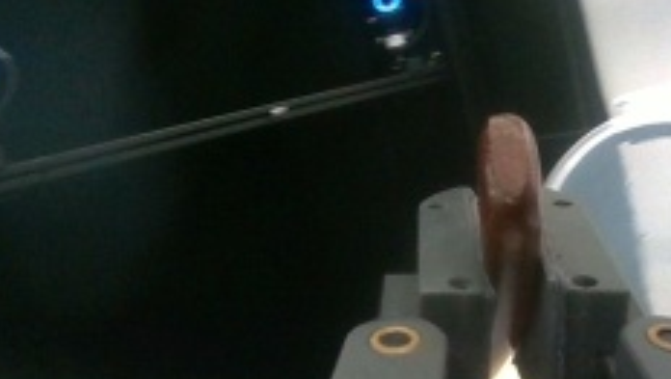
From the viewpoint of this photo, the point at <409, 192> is 152.3 cm away.
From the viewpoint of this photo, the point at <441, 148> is 157.7 cm away.
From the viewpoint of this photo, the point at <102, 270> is 118.1 cm away.
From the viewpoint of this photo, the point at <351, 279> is 143.7 cm away.
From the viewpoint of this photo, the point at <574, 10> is 182.0 cm away.
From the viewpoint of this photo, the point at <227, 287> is 129.4 cm away.
